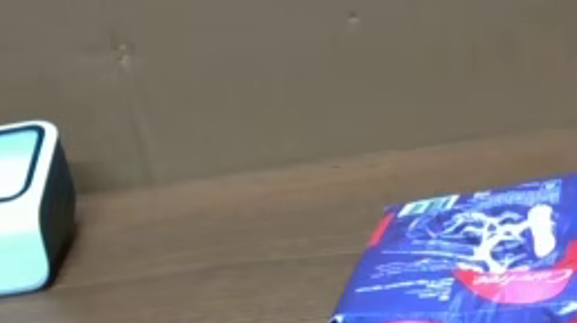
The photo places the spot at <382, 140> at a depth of 628 millimetres.
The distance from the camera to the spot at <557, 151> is 573 millimetres.
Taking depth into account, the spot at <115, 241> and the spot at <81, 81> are 148 millimetres apart.
